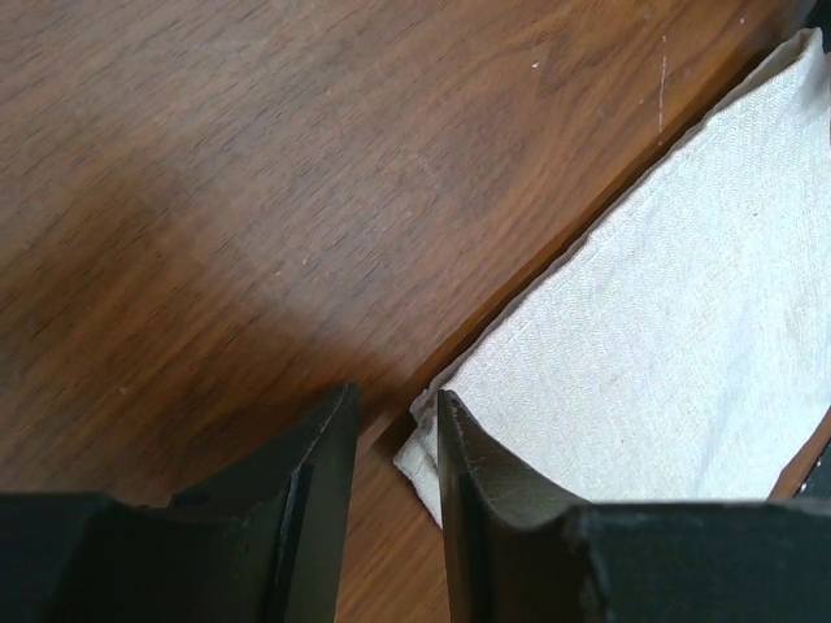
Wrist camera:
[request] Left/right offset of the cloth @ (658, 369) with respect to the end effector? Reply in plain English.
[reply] For the fingers to line up with the cloth @ (658, 369), the hand should shift 0.12 meters to the right.
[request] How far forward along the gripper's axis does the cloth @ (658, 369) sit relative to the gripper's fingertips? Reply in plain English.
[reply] To be level with the cloth @ (658, 369), the gripper must still advance 0.06 meters.
